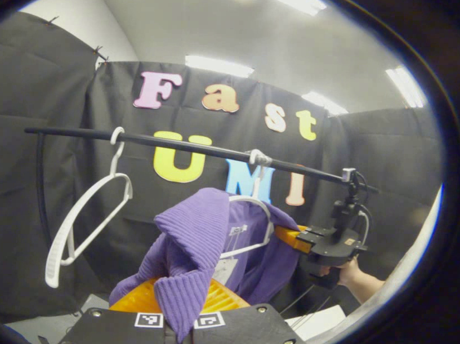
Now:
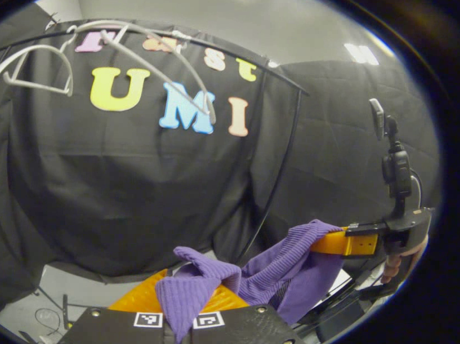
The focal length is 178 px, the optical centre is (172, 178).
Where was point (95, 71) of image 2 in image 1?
[157, 135]
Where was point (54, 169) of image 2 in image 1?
[117, 228]
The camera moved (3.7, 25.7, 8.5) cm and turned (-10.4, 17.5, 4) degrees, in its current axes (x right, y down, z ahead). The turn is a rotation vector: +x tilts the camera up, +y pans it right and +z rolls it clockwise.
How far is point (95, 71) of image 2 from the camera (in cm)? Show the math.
Match in image 1: (157, 135)
Lens distortion: too large to triangulate
Depth by eye: about 76.1 cm
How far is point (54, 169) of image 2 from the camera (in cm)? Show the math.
Match in image 1: (117, 228)
Lens distortion: too large to triangulate
Depth by eye: about 81.4 cm
